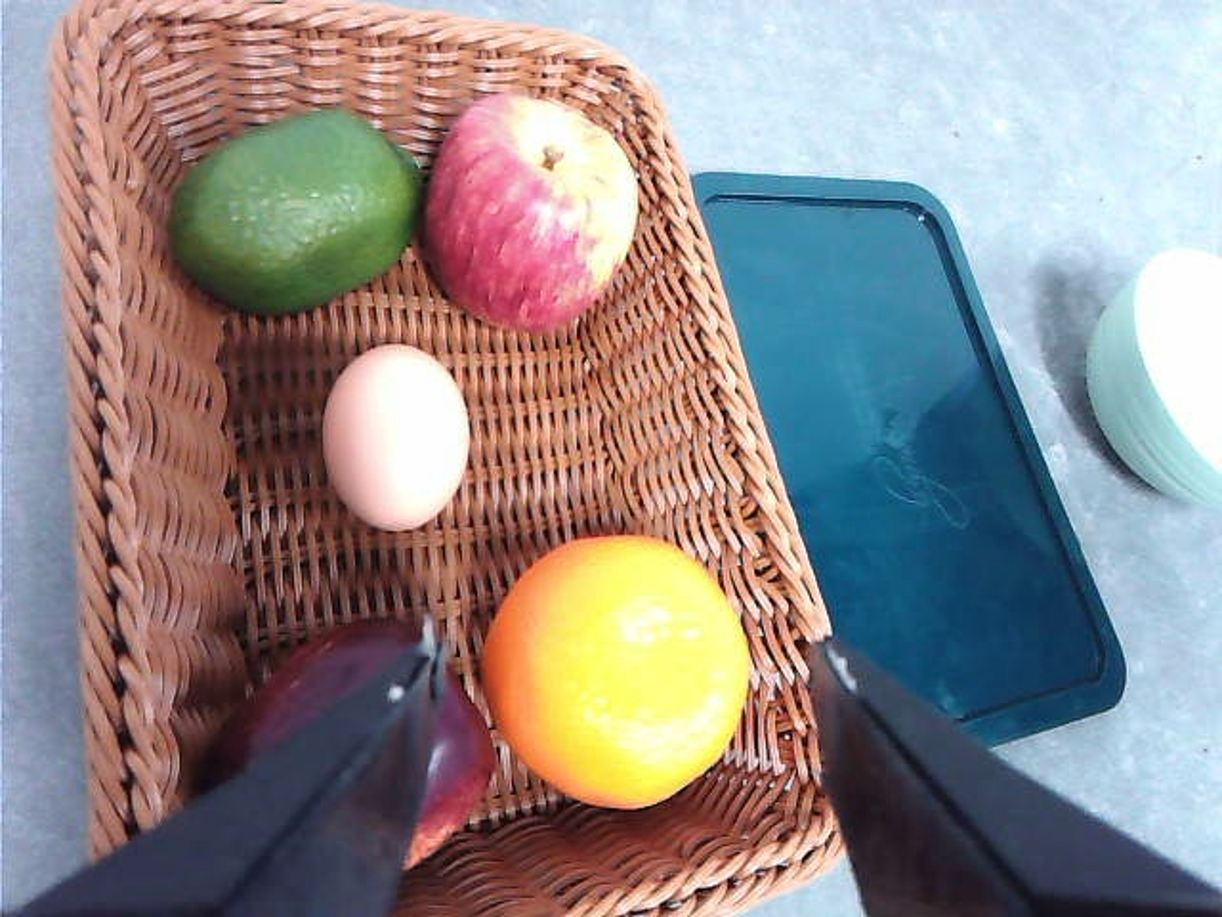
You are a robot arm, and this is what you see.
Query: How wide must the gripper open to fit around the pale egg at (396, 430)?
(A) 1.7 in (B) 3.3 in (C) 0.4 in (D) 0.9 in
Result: (A)
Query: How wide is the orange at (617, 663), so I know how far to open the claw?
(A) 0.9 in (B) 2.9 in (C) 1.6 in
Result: (B)
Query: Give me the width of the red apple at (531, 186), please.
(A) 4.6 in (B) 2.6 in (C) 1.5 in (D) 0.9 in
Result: (B)
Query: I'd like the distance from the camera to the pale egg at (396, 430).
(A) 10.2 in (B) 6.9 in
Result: (A)
